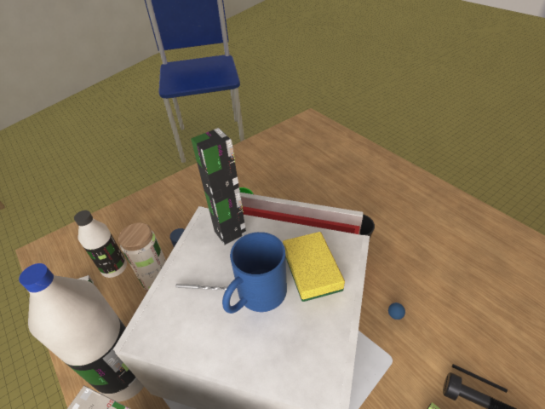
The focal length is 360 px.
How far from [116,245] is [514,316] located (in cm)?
80.1

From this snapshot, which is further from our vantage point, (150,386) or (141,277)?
(141,277)

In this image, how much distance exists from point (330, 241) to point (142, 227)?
350 mm

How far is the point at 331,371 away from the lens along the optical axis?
1.484 ft

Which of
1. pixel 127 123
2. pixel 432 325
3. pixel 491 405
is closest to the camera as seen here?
pixel 491 405

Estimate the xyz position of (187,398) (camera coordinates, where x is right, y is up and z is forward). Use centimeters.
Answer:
(-13.1, -30.0, 55.0)

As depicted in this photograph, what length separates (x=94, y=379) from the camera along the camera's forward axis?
52.6 centimetres

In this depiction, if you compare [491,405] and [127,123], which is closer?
[491,405]

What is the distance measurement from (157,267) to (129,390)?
0.711 ft

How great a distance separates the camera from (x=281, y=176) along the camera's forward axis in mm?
989

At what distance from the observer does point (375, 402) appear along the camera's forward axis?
1.892ft

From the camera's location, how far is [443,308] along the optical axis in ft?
2.25

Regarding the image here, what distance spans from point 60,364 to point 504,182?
212.3cm

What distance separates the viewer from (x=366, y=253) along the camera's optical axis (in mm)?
580

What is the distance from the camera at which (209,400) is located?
52.4cm

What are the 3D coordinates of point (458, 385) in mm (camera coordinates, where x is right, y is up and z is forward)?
(290, -282, 554)

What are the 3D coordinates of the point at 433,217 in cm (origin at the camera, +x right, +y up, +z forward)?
(38.5, -3.2, 85.3)

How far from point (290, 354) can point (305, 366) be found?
24 mm

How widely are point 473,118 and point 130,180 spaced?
2241mm

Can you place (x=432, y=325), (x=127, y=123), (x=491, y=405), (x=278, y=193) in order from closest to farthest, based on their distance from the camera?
1. (x=491, y=405)
2. (x=432, y=325)
3. (x=278, y=193)
4. (x=127, y=123)

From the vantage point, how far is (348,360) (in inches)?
18.16

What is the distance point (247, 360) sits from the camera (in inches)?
18.42
